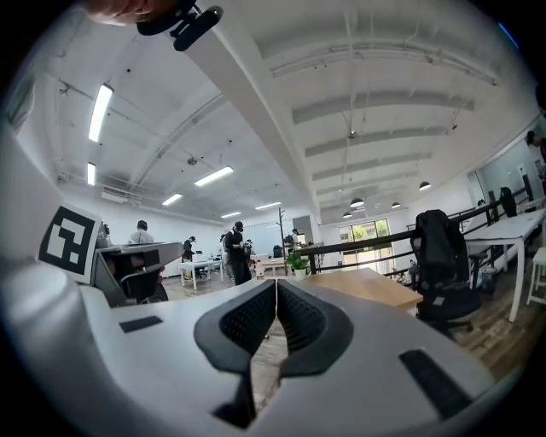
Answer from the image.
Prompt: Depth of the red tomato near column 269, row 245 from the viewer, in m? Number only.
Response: not in this picture

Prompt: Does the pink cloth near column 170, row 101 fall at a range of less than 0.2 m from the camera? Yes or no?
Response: not in this picture

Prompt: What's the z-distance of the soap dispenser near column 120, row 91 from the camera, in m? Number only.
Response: no soap dispenser visible

